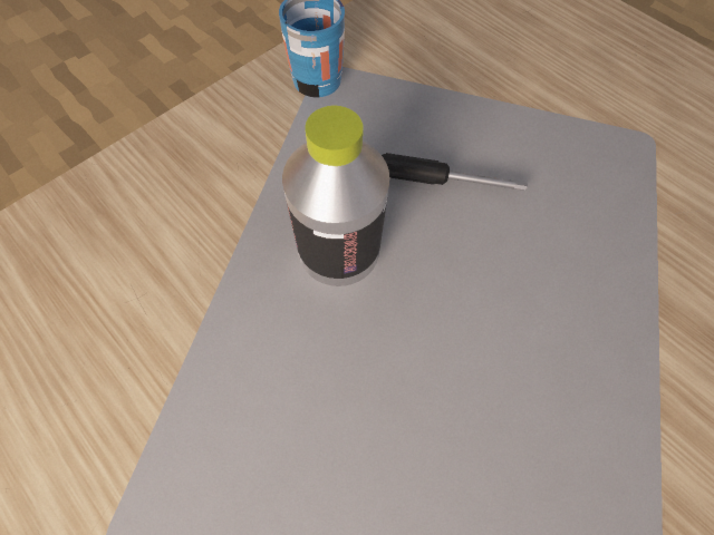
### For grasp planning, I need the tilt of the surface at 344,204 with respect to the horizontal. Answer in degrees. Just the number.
54

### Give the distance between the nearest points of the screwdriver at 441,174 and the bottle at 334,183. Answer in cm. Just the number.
4

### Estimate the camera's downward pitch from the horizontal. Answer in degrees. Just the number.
65

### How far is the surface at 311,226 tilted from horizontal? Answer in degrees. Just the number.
90

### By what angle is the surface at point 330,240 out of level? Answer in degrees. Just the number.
90

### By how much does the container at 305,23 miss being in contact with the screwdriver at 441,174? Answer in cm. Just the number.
9

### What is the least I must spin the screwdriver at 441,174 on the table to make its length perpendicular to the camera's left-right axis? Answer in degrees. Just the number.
82

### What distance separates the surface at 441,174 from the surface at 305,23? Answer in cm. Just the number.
19

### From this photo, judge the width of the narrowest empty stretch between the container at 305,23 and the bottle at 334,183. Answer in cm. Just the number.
13

